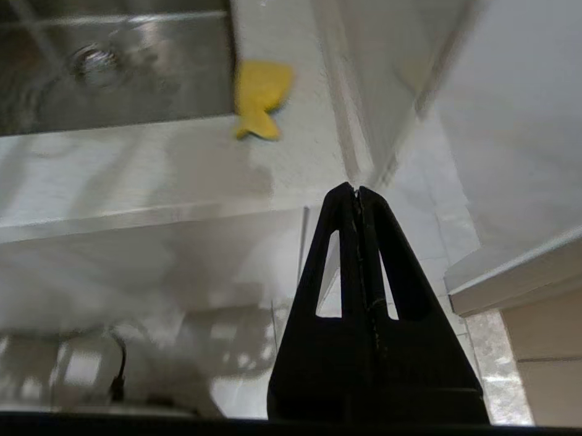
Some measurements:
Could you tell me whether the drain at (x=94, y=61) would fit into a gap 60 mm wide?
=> nope
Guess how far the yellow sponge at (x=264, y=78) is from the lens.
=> 418 mm
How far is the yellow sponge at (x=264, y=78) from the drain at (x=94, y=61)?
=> 444 mm
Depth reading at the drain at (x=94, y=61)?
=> 686 mm
